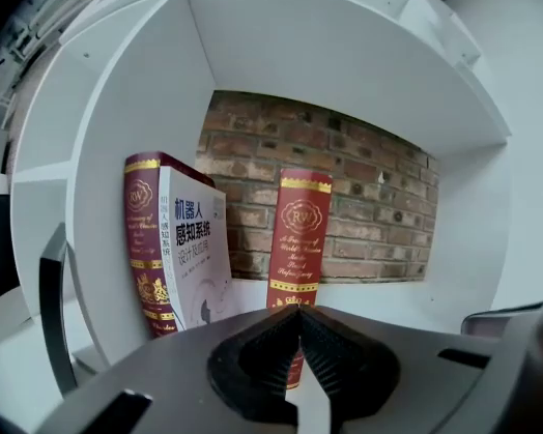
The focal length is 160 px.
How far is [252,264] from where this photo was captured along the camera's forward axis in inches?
15.91

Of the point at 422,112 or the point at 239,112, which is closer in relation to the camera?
the point at 422,112

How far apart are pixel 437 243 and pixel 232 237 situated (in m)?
0.64

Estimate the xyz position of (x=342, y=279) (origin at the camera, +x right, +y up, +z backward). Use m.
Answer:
(0.208, -0.186, -0.413)

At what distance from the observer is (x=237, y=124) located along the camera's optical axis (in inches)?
15.45

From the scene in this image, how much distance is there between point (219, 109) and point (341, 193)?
16.34 inches

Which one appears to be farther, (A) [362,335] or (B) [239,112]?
(B) [239,112]

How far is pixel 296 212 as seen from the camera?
0.433 ft

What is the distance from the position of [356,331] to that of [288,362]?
0.06 metres

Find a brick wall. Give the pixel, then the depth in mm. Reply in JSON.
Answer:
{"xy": [362, 203], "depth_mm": 407}

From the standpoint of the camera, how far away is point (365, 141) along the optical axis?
399mm

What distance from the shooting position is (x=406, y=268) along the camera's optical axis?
0.42m

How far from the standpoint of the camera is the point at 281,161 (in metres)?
0.40

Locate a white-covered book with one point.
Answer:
(177, 255)

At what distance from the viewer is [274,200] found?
402 mm

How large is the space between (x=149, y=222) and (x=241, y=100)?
416 millimetres

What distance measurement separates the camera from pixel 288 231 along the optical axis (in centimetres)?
13.5

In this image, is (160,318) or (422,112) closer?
(160,318)

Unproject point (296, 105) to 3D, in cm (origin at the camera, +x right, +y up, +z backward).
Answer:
(6.3, 32.0, -39.1)
